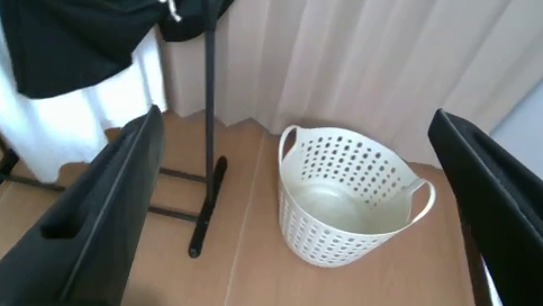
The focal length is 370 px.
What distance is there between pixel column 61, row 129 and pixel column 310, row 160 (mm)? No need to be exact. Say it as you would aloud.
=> Eight hundred twenty millimetres
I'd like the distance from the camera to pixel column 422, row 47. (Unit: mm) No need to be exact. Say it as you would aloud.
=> One thousand one hundred eighty-one millimetres
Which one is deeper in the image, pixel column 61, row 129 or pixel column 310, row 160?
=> Pixel column 310, row 160
